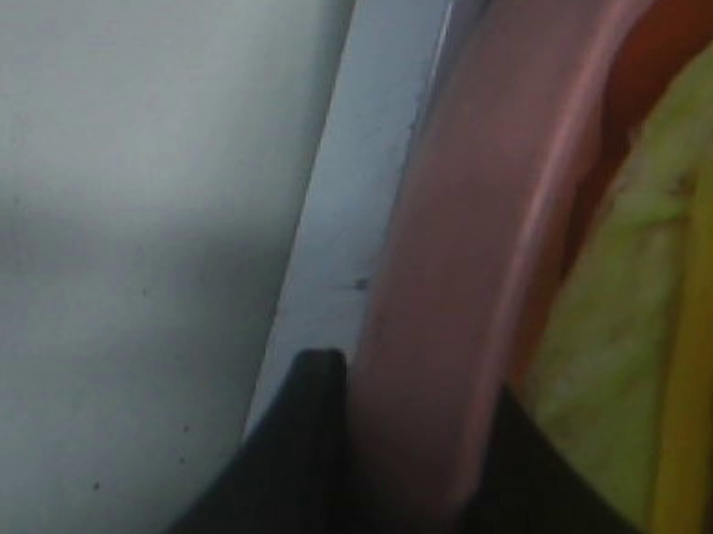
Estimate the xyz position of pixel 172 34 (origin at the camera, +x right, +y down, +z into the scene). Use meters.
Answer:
(-0.034, -0.043, 0.168)

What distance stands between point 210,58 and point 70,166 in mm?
33

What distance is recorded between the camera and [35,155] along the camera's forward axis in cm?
16.0

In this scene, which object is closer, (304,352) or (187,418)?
(304,352)

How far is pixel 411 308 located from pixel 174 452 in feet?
0.38

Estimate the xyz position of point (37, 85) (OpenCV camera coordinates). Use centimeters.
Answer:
(-5.5, -3.1, 15.8)

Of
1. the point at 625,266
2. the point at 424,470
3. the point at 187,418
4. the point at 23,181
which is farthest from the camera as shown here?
the point at 187,418

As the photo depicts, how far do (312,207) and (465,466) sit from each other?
0.09 m

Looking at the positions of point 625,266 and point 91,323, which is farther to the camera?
point 91,323

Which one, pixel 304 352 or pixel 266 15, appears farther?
pixel 266 15

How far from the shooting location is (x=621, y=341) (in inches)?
4.47

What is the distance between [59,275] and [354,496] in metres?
0.09

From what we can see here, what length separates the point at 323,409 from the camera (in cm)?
10.0

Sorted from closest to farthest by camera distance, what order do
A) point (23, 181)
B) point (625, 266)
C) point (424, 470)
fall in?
point (424, 470) → point (625, 266) → point (23, 181)

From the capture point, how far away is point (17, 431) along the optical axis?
171 mm

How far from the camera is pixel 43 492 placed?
0.18 meters

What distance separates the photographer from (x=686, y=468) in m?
0.12

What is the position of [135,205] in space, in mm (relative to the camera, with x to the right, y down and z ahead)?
(-41, -12, 172)

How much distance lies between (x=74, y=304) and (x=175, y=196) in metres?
0.03

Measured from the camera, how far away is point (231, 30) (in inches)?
6.83

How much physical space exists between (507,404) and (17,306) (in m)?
0.10

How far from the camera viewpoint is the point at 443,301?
0.08m

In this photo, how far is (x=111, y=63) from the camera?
0.16m
